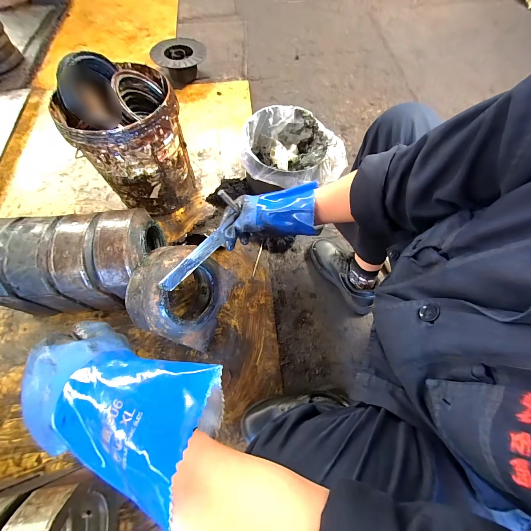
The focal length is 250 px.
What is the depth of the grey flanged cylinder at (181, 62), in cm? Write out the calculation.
Opposite edges: (149, 54), (206, 54)
Real size ≈ 28.9 cm
Size in pixels = 206 − 149 = 57 px
Depth = focal length × real size / size in pixels = 250 × 28.9 / 57 = 126.8 cm
